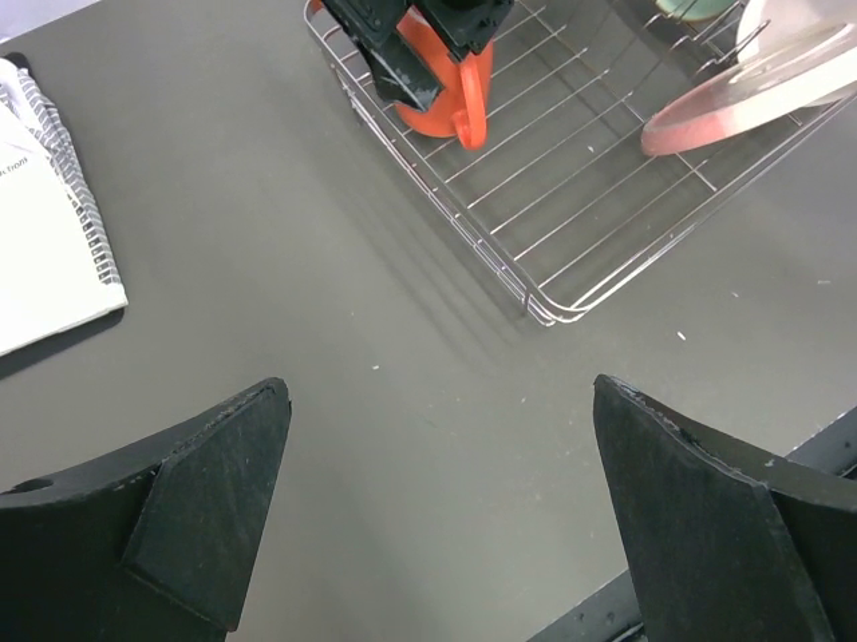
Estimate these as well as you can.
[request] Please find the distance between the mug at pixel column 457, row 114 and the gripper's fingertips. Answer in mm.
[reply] approx. 324 mm
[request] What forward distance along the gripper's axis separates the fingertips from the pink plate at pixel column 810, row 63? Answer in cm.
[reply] approx. 23 cm
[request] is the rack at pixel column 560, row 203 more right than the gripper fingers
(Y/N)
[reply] Y
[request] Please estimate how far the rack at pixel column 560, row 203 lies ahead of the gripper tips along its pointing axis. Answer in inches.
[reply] approx. 12 in
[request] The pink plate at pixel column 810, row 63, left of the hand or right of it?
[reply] right
